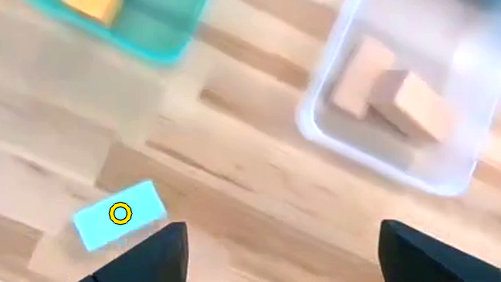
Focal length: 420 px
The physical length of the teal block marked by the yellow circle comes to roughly 6 cm.
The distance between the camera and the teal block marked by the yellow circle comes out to 30 cm.
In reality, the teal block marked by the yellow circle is 3 cm wide.
